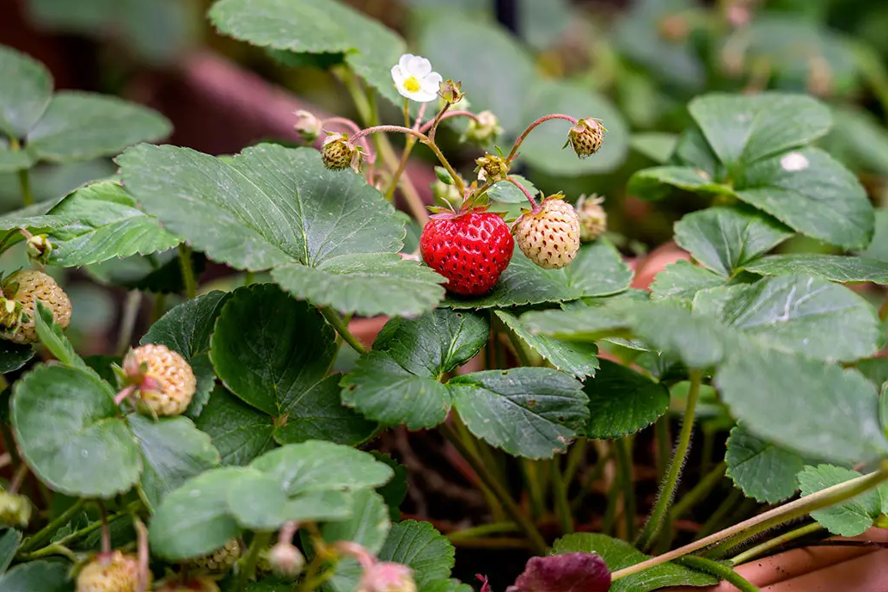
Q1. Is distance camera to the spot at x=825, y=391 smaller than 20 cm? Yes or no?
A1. no

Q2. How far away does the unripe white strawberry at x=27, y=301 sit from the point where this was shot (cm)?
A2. 32.2 cm from the camera.

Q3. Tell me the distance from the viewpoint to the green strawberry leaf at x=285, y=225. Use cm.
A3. The depth is 31.8 cm.

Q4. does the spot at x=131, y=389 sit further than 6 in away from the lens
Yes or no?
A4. yes

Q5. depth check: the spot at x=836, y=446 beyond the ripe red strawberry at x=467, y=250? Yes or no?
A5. no

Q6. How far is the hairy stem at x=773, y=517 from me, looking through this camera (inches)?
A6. 12.3 in or so.

